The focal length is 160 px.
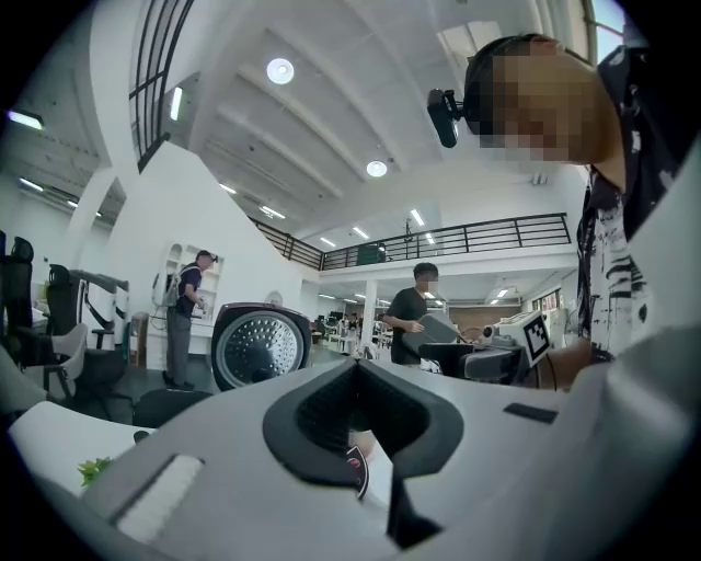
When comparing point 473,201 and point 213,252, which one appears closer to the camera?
point 213,252

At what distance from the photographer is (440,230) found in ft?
13.290

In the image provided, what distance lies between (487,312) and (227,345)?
354.66 inches

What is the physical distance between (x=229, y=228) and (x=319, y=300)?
595.8cm

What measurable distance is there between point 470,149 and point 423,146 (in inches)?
56.94

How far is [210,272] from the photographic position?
2.390m

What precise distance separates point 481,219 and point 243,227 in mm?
5614

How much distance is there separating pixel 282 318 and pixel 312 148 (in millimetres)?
6352

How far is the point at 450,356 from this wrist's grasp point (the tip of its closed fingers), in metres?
0.230

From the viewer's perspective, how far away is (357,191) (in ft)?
20.804

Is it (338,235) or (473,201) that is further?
(338,235)

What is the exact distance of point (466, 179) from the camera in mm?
3899

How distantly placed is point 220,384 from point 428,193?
588.4cm

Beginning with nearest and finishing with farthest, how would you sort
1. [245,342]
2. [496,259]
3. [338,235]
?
[245,342] < [496,259] < [338,235]

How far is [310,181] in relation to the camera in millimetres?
6051

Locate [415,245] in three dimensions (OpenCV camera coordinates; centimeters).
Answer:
(186.5, -95.3, 461.2)

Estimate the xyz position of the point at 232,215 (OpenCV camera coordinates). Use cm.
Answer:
(-235.1, -125.0, 273.7)

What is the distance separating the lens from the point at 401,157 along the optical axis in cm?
465.3

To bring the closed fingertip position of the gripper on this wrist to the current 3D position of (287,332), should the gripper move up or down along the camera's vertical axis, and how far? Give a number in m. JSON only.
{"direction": "down", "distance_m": 0.100}

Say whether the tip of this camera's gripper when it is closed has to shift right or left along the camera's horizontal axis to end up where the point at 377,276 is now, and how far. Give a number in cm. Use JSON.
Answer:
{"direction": "right", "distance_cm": 72.0}

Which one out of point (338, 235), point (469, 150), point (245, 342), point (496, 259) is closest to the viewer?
point (245, 342)

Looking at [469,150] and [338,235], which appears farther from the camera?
[338,235]

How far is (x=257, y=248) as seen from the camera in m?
3.197

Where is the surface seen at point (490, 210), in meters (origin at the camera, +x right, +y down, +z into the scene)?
(3.617, -1.772, 3.407)

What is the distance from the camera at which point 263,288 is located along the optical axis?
10.683ft

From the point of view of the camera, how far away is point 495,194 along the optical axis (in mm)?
3354

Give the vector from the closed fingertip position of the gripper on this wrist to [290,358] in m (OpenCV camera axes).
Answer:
(-0.188, 0.184, 0.333)
